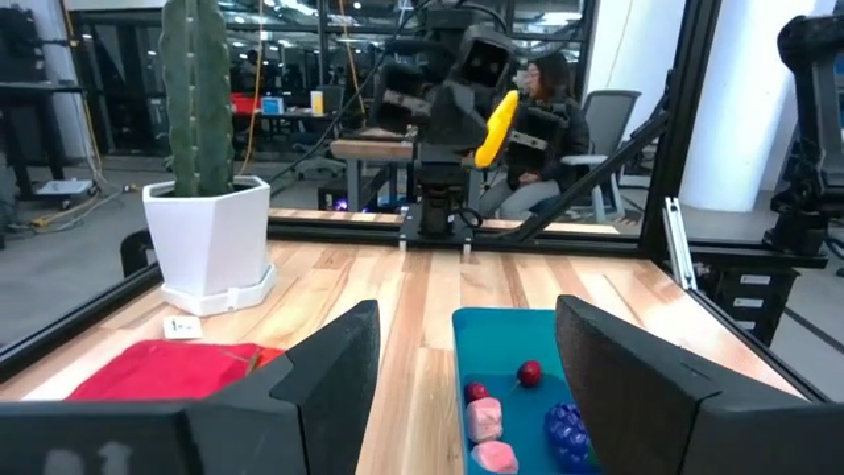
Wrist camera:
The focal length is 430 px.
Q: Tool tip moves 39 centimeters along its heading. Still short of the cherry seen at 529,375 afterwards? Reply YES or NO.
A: NO.
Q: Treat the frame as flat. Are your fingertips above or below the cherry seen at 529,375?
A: Above.
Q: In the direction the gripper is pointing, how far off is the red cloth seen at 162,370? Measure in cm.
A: 23.3 centimeters.
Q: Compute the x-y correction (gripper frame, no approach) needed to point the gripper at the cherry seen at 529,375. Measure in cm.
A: Right: 8.4 centimeters; down: 19.5 centimeters.
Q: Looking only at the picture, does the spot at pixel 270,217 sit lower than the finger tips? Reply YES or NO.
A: NO.
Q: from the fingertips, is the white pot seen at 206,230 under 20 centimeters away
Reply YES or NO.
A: NO.
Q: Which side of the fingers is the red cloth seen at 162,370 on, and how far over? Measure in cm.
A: Left: 25.7 centimeters.
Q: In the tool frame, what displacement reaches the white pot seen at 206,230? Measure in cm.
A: Left: 25.1 centimeters; down: 9.1 centimeters; forward: 34.2 centimeters.
